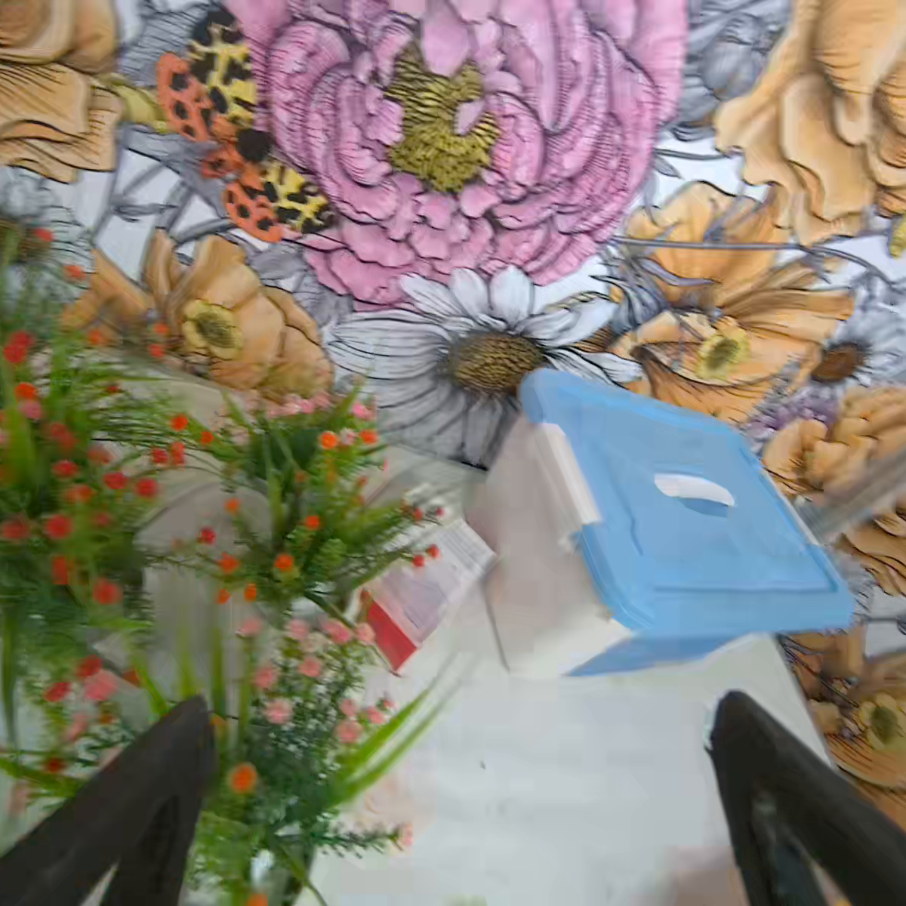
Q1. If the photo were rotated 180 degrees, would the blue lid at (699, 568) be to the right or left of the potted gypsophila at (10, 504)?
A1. left

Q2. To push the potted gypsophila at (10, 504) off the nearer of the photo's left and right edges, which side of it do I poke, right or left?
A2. right

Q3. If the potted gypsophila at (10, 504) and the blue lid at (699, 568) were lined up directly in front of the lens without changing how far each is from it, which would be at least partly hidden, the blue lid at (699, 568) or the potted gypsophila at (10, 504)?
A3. the blue lid

